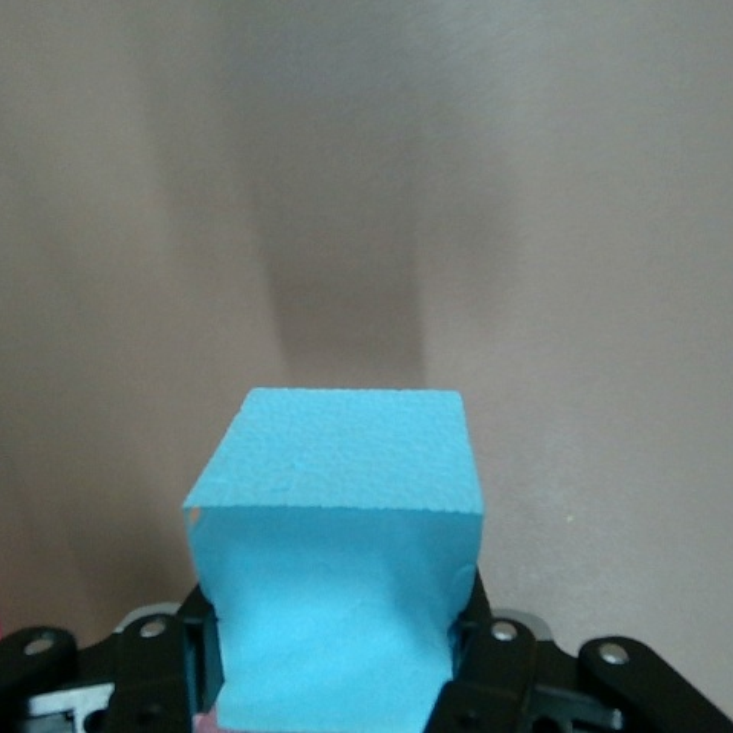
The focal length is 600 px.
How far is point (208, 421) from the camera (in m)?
0.28
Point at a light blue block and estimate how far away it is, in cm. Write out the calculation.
Pixel: (334, 507)
Endpoints: (195, 560), (476, 560)
Apparent span = 476 − 195 = 281 px
Actual span ≈ 5.7 cm
Depth = focal length × actual span / apparent span = 600 × 5.7 / 281 = 12.2 cm
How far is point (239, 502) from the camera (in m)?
0.12
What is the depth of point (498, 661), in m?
0.10
